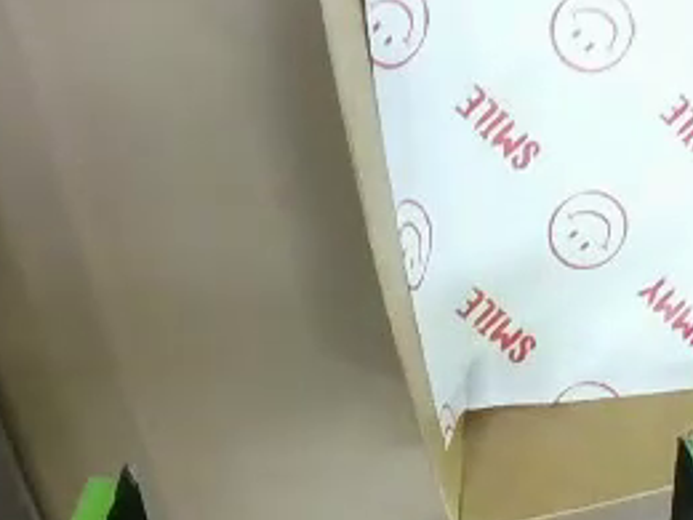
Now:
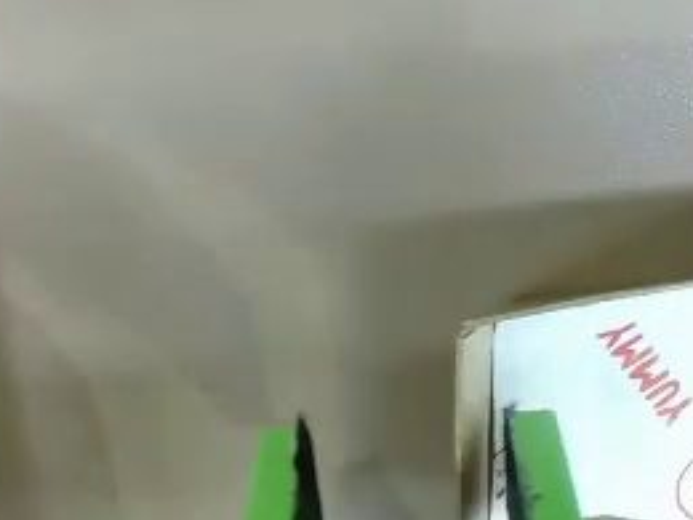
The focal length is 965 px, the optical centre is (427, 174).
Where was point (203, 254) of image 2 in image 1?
out of view
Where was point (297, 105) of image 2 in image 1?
out of view
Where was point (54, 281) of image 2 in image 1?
out of view
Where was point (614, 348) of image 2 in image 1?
out of view
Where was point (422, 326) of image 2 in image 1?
out of view
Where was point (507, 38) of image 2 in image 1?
out of view
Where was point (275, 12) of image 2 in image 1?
out of view
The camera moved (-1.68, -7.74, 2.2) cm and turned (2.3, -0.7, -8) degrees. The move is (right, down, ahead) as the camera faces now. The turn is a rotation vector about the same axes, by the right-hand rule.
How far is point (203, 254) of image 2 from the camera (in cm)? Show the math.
In image 1: out of view, so can't triangulate
Depth: about 15.9 cm
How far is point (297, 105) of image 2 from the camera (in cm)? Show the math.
In image 1: out of view, so can't triangulate
Depth: about 15.4 cm
